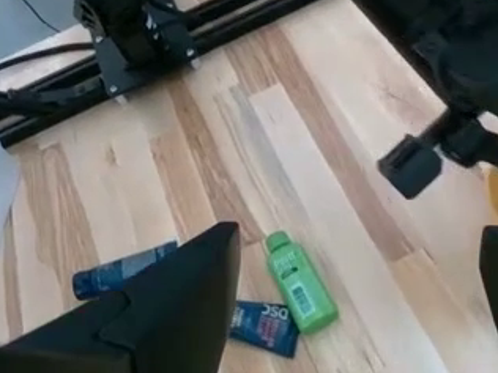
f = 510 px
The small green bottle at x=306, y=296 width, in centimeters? 3.5 cm.
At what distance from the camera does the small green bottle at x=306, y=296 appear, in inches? 17.8 in.
